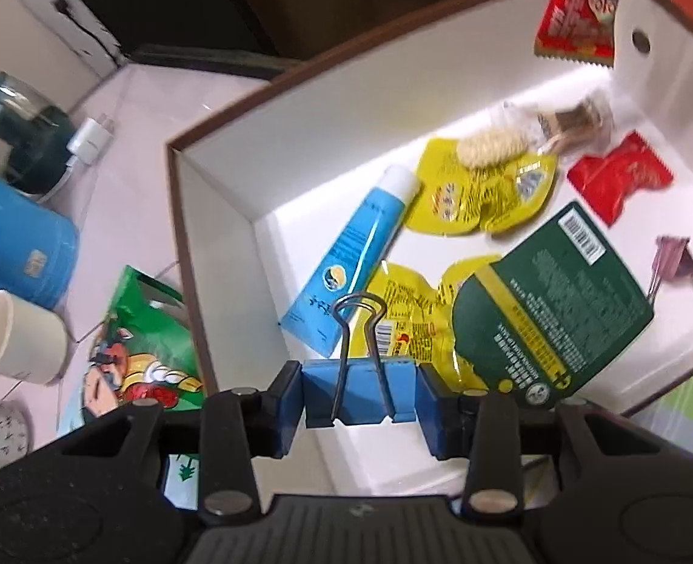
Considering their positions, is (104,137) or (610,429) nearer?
(610,429)

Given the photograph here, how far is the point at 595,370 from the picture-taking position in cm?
23.0

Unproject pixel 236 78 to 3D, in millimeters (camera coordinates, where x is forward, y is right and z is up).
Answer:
(463, -126, 228)

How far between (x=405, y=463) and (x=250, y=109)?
0.24 m

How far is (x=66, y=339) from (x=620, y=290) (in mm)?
496

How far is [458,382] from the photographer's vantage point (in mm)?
260

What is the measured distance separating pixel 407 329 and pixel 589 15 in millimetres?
210

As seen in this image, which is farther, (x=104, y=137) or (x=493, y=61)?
(x=104, y=137)

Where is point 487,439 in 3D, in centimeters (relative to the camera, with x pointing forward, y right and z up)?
(8.4, 2.8, -3.2)

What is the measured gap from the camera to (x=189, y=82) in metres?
0.49

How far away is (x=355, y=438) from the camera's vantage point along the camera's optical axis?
0.28 meters

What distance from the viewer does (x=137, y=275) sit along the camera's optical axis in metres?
0.35

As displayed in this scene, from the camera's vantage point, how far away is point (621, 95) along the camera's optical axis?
30.0 cm

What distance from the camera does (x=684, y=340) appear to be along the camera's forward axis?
0.23 metres

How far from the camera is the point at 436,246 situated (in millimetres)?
312

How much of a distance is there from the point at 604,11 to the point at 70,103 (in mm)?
1131

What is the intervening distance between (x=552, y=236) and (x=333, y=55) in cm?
16.9

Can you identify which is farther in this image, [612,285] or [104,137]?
[104,137]

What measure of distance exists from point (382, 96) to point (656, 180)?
0.21m

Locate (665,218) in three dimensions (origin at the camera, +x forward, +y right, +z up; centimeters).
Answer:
(26.2, 22.7, 4.3)

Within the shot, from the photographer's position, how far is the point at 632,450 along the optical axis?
0.07 meters

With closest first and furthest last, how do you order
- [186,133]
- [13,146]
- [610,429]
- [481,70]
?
1. [610,429]
2. [186,133]
3. [481,70]
4. [13,146]

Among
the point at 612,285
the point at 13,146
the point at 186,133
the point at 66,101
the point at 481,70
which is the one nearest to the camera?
the point at 612,285
